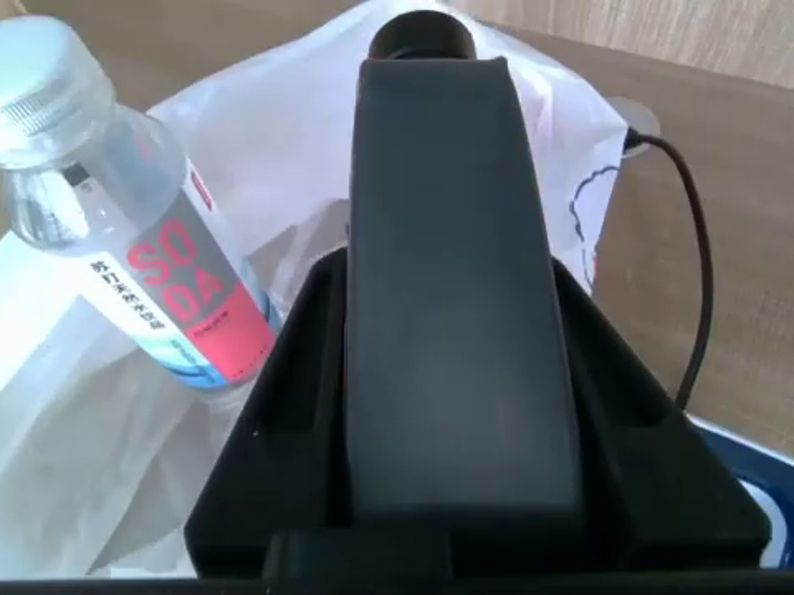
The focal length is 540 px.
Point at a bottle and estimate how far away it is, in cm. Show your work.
Pixel: (111, 205)
Endpoints: (55, 254), (174, 139)
Size in pixels = √((174 − 55)² + (254 − 139)²) = 165 px
Physical size ≈ 4.9 cm
Distance from the camera = focal length × physical size / size in pixels = 540 × 4.9 / 165 = 16.0 cm
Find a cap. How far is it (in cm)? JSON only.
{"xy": [15, 83], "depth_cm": 13.1}
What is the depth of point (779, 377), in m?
0.256
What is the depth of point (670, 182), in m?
0.328
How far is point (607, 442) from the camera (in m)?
0.075
